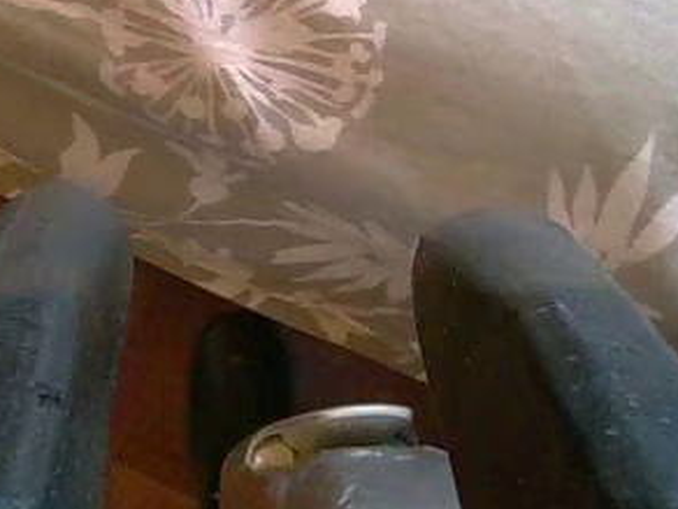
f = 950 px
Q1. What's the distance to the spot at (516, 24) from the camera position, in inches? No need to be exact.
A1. Around 10 in.

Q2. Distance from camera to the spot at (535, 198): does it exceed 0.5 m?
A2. No.

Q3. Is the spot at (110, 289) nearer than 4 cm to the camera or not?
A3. No.

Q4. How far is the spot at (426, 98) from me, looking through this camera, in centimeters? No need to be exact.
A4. Around 26 cm.

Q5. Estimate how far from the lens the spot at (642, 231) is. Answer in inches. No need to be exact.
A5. Around 11 in.

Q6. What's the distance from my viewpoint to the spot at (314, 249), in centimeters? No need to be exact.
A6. Around 33 cm.

